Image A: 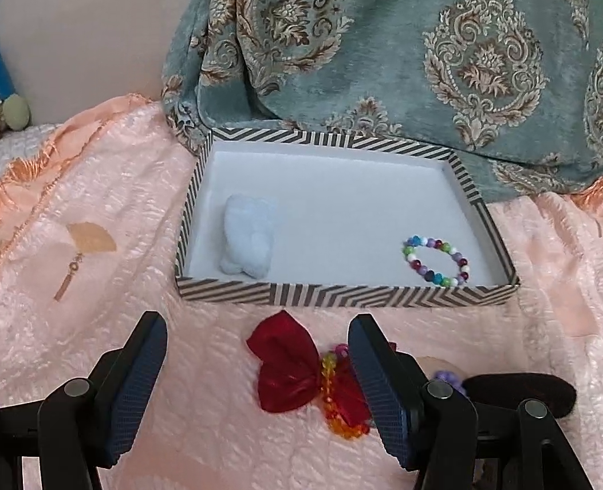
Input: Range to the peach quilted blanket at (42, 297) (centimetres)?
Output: 26.6
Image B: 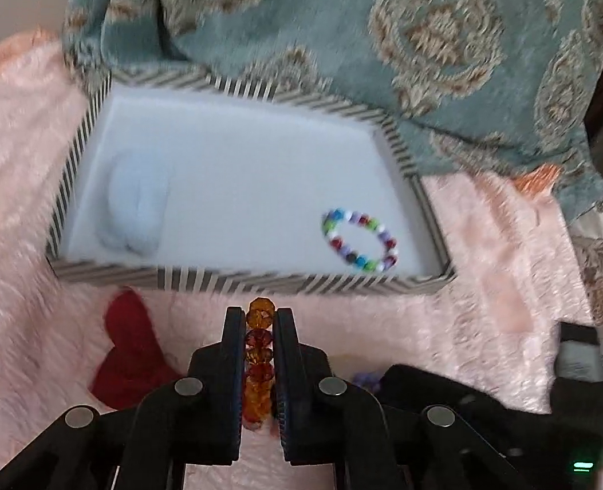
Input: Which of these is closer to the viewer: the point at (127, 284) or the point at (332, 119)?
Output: point at (127, 284)
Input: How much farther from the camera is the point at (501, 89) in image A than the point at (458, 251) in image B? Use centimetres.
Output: 8.7
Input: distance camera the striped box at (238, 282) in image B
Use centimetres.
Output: 24.1
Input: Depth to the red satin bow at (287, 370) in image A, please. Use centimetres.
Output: 24.4
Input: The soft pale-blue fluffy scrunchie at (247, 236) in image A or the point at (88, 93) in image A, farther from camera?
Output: point at (88, 93) in image A
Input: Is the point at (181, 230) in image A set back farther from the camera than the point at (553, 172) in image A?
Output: No
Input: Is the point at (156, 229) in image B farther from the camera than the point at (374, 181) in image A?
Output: No
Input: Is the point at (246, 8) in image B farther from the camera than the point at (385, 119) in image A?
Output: No
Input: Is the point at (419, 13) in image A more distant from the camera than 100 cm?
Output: No
